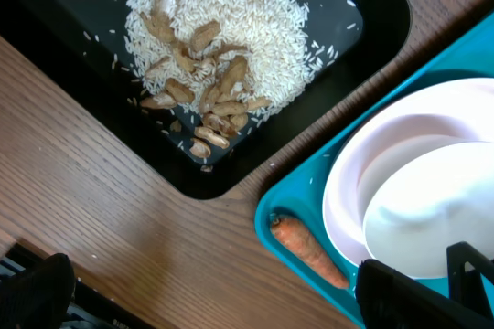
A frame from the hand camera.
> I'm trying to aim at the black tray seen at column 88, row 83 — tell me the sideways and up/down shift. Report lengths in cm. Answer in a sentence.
You'd go 9.2 centimeters to the left and 3.1 centimeters up.
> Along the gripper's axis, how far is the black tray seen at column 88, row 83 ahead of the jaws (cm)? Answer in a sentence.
That'd be 14.8 centimeters.
